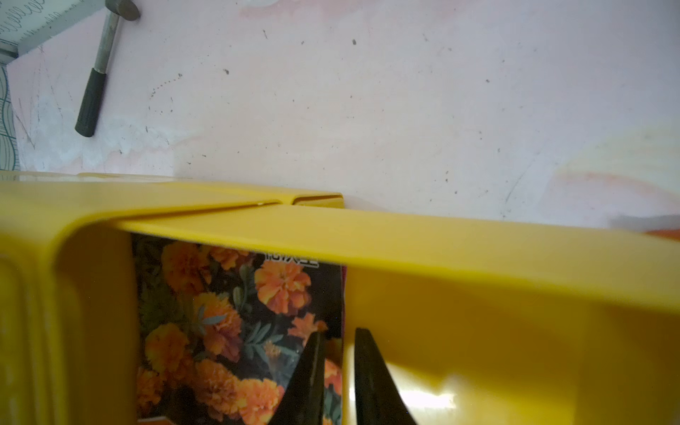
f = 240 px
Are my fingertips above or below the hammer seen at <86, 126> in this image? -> The fingertips appear below the hammer seen at <86, 126> in the image.
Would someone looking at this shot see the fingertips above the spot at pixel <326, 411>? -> Yes.
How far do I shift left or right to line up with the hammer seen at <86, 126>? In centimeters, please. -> From here, 31.0 centimeters left.
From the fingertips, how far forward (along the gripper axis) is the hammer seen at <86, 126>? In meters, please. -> 0.238 meters or so.
